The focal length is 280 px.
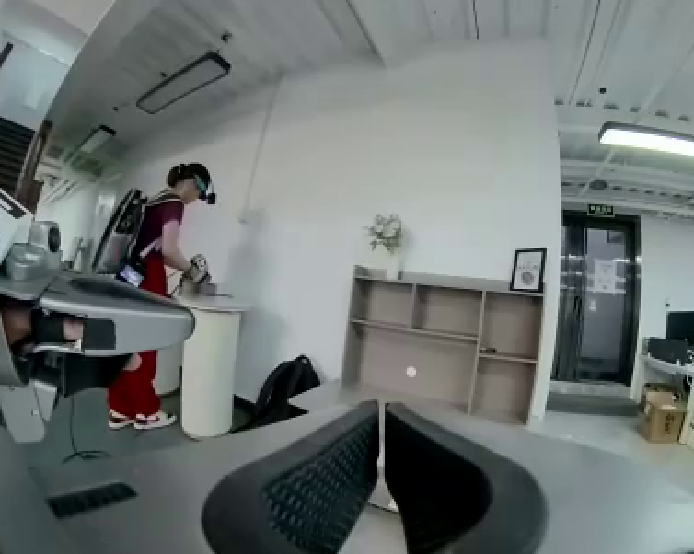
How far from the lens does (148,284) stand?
4.334 feet

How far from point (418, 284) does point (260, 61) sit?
2.207m

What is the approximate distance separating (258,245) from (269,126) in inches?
38.54

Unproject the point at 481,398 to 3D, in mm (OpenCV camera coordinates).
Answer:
(623, 586, 1172)

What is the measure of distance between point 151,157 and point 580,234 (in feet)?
19.237

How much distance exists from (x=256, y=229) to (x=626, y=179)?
371.9cm

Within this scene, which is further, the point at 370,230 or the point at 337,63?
the point at 337,63

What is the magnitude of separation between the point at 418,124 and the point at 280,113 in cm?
116.0

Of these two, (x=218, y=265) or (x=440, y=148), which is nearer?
(x=440, y=148)

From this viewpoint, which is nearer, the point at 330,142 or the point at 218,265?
the point at 330,142

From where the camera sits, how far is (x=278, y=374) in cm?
153.7

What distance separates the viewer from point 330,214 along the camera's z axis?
65.23 inches

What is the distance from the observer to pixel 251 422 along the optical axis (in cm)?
153.6

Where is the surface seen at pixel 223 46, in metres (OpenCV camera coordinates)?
(-1.030, -1.796, 1.742)

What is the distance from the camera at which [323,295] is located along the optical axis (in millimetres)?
1619

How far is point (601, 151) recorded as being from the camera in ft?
6.384

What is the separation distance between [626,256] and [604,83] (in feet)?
9.201

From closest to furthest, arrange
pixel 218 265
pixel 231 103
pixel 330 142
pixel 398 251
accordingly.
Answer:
pixel 398 251 < pixel 330 142 < pixel 218 265 < pixel 231 103

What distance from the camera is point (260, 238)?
6.226 ft

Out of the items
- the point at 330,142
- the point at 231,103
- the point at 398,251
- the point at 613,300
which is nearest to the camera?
the point at 398,251

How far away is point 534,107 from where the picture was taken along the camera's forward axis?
115.6cm

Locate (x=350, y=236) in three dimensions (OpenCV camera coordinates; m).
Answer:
(0.019, -0.231, 1.577)

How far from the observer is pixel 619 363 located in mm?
2741
